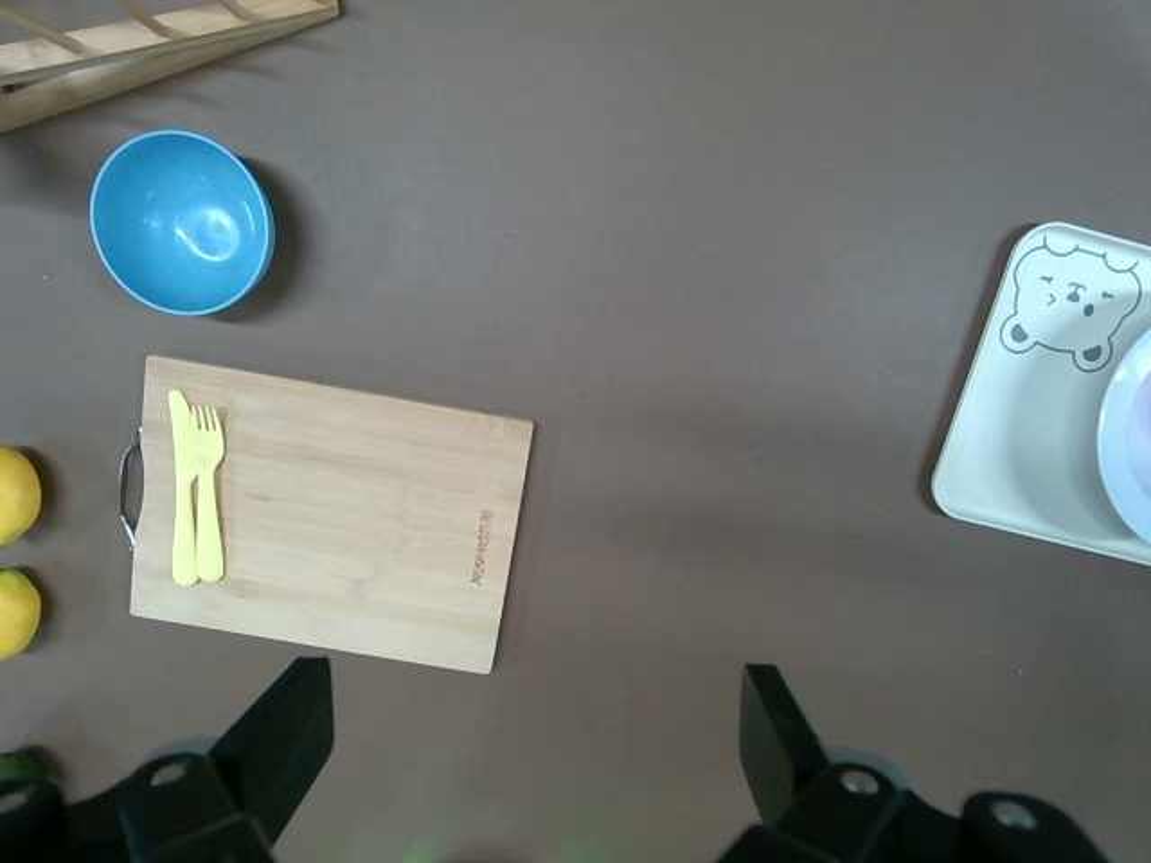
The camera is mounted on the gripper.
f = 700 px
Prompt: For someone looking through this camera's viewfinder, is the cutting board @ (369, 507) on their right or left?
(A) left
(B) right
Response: A

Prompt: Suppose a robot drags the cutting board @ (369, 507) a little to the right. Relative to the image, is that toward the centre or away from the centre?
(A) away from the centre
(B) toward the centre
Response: B

